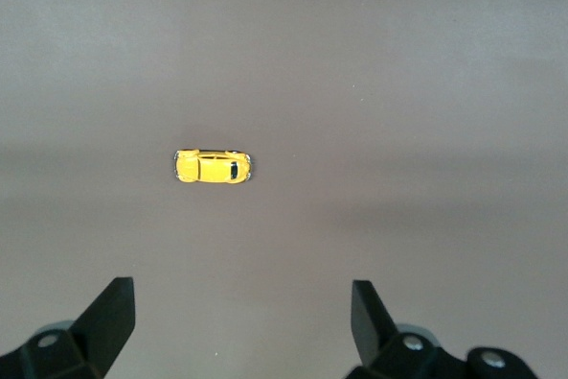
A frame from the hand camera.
left or right of the gripper, the yellow beetle car? Left
Please report the distance between the lens and the yellow beetle car. ~20.4 in
